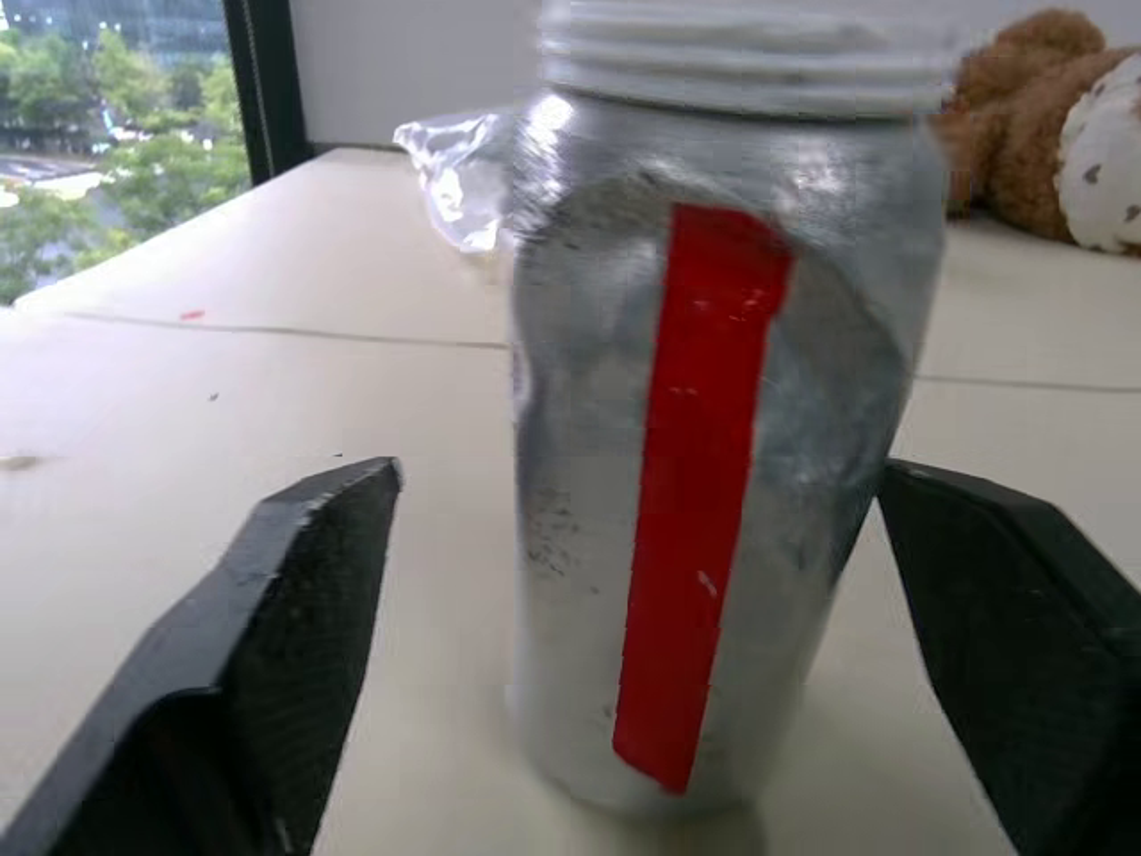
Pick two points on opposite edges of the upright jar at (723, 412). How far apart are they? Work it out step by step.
Physical size ≈ 4.3 cm
Edges: (516, 399), (897, 424)
Size in pixels = sqrt((897 - 516)^2 + (424 - 399)^2) = 382 px
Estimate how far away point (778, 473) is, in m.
0.074
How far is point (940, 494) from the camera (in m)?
0.080
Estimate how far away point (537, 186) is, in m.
0.069
